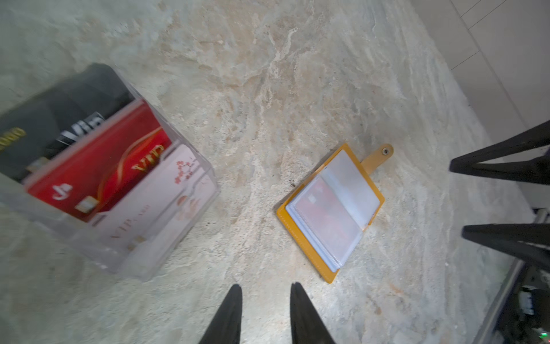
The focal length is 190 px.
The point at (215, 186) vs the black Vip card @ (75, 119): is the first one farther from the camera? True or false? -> true
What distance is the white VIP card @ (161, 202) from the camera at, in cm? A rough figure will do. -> Roughly 16 centimetres from the viewpoint.
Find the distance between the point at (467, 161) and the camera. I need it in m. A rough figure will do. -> Approximately 0.17 metres.
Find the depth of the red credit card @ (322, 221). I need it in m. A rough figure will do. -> Roughly 0.24 metres from the viewpoint.
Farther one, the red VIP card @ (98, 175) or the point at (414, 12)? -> The point at (414, 12) is further.
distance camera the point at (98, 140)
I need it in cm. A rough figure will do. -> Around 13 centimetres.
